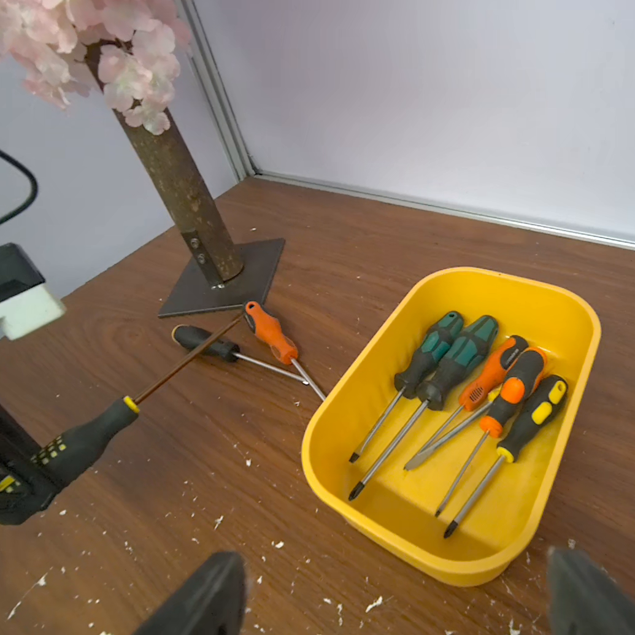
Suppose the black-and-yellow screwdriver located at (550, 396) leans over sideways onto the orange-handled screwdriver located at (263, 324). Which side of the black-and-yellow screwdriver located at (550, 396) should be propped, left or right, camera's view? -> Left
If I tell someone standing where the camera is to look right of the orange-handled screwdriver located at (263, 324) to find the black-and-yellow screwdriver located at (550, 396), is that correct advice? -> Yes
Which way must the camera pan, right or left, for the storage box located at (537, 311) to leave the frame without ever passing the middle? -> Left
